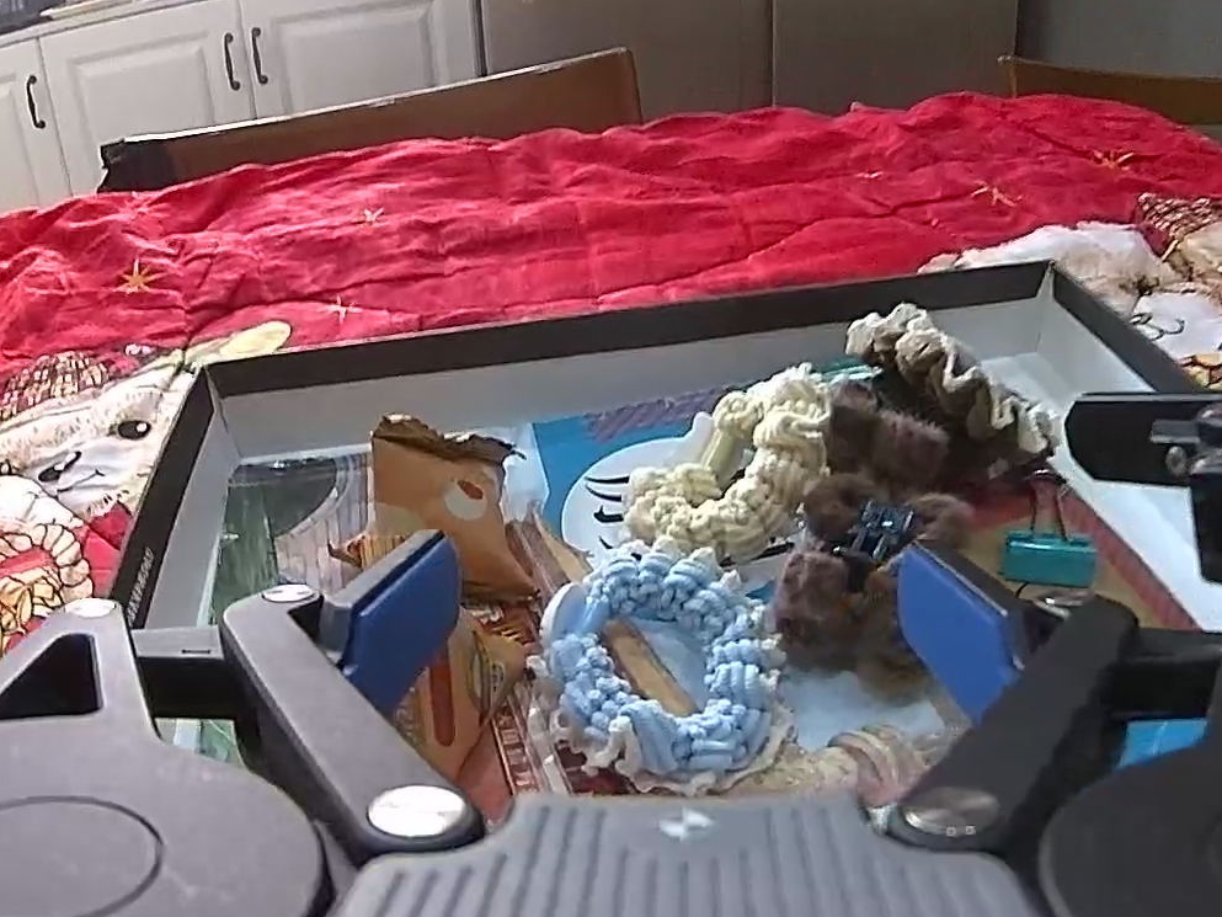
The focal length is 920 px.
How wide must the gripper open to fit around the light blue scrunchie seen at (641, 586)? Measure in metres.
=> 0.054 metres
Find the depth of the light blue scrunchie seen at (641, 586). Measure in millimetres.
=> 224 millimetres
